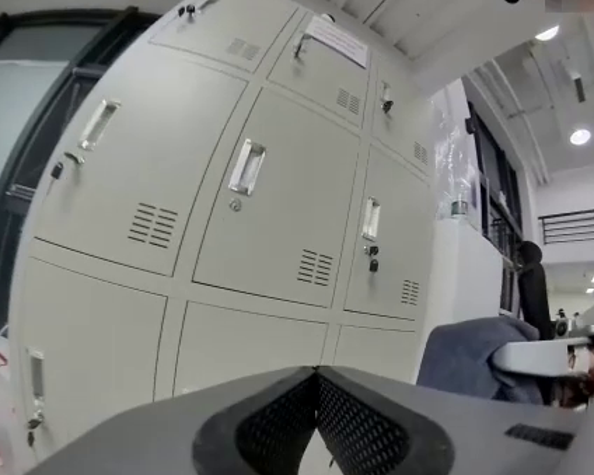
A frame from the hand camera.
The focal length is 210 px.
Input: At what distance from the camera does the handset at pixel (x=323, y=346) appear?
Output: Can't see any handset.
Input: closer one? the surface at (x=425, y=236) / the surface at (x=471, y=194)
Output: The surface at (x=425, y=236).
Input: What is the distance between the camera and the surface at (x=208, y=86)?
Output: About 378 millimeters.
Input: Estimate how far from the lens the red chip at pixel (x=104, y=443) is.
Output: No red chip visible.
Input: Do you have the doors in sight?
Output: Yep.
